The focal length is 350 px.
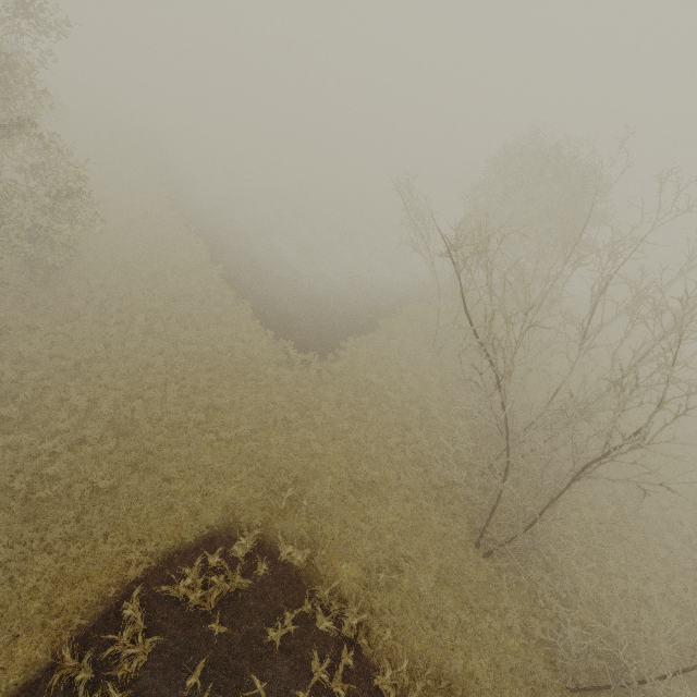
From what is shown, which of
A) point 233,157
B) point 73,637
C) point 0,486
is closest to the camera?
point 73,637

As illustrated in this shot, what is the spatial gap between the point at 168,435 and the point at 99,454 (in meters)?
2.32

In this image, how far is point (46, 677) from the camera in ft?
29.3

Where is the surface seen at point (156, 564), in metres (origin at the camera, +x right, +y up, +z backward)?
(-6.14, -6.91, -11.13)

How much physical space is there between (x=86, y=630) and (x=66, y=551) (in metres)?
2.32

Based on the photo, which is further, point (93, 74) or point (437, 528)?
point (93, 74)

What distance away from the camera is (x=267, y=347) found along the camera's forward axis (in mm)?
18812

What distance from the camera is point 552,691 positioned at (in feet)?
35.9

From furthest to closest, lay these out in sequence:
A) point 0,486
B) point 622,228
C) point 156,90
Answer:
point 156,90 → point 622,228 → point 0,486

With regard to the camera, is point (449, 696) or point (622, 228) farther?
point (622, 228)

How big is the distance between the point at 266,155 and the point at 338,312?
1282 inches

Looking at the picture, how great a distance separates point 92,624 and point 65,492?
4.32m

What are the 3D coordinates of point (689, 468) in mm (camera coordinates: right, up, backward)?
(18752, -6609, -19141)

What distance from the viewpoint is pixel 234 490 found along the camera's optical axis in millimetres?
12984

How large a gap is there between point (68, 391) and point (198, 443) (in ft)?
19.3

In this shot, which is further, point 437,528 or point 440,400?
point 440,400

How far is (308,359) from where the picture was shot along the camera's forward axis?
18.6 m

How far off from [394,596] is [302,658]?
3.43m

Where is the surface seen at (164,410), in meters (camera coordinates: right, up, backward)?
(-7.81, -2.62, -14.83)

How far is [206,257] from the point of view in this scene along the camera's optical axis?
78.2 ft
